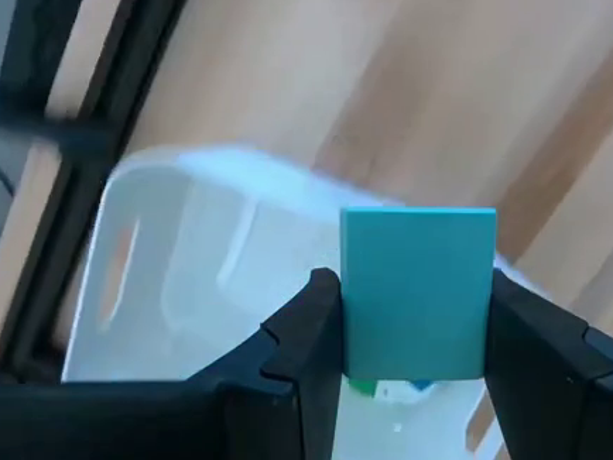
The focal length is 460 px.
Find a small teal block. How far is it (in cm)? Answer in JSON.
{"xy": [418, 250], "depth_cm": 8.7}
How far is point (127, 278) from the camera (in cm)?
24.9
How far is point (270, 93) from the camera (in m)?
0.238
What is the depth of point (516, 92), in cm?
23.7
